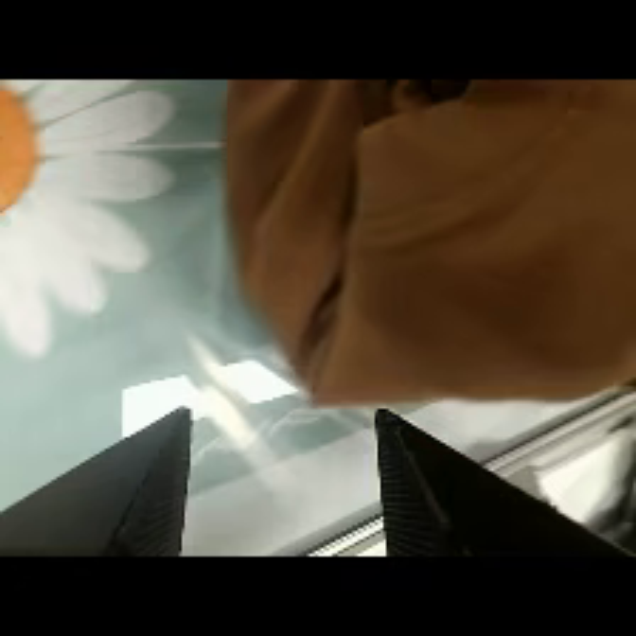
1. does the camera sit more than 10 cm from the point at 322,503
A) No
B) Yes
B)
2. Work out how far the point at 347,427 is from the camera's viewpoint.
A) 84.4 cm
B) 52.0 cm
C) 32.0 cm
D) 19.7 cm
C)
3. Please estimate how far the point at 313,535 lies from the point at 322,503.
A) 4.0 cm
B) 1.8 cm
B)
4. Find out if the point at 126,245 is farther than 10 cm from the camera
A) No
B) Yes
B)
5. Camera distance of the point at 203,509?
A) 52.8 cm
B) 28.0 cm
B)
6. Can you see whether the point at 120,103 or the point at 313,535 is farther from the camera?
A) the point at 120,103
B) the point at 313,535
B)
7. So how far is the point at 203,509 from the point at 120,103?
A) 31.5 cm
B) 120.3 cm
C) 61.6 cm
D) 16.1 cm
D)
